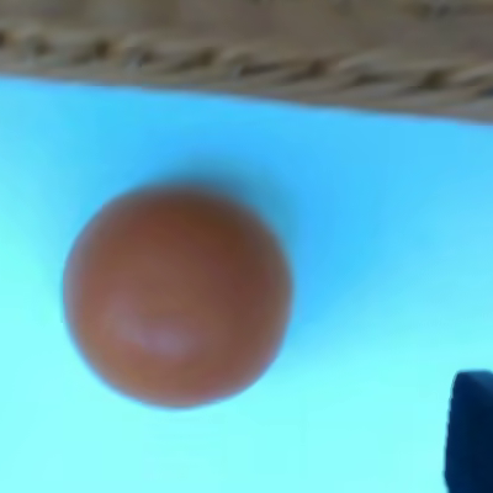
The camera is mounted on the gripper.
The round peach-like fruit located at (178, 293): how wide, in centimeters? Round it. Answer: About 6cm.
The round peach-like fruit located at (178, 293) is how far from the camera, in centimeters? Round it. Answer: About 19cm.
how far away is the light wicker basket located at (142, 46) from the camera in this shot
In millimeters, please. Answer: About 170mm.
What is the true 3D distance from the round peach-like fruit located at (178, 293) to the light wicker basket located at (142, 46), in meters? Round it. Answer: About 0.06m.
